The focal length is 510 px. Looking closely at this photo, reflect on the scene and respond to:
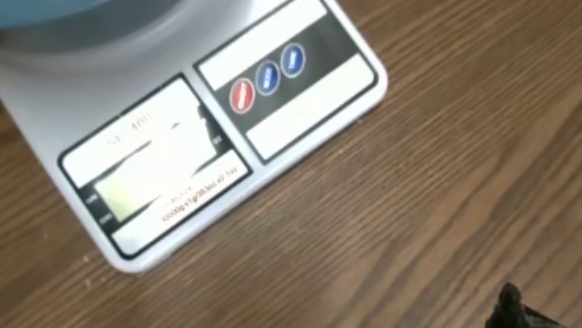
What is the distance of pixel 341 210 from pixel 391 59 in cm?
8.0

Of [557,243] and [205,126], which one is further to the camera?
[557,243]

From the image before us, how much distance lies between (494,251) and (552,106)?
0.257ft

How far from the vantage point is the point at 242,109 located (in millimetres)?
230

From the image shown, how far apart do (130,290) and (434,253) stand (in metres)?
0.14

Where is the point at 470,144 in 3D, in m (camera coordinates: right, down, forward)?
(0.086, -0.010, 0.254)

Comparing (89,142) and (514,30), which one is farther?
(514,30)

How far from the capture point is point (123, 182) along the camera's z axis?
8.62 inches

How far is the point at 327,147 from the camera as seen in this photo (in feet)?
0.81

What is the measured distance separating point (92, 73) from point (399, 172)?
14.9 cm

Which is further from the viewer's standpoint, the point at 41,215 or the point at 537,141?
the point at 537,141

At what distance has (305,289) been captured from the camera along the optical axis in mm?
235

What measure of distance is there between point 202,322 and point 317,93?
0.12m

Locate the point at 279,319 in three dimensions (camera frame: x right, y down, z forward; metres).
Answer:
(-0.005, 0.069, 0.232)

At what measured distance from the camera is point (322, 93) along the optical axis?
236 mm

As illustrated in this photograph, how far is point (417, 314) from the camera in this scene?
23.7 centimetres

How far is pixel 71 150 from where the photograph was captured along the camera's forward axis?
0.711 ft

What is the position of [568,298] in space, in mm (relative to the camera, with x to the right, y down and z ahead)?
(124, 61, 244)

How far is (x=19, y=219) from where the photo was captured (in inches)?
9.03

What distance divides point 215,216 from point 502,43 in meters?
0.17

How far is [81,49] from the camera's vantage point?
19.2 cm
